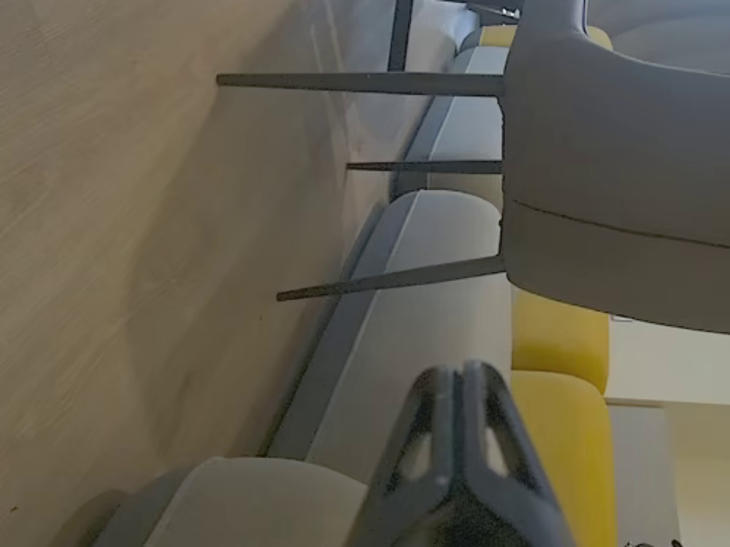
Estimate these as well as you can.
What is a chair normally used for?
Sitting on
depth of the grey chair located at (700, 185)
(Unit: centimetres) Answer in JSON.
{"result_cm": 90.9}
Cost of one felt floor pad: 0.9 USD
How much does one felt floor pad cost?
0.9 USD
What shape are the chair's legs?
Long, thin and tapered
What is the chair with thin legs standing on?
The chair is standing on the wood-look floor.
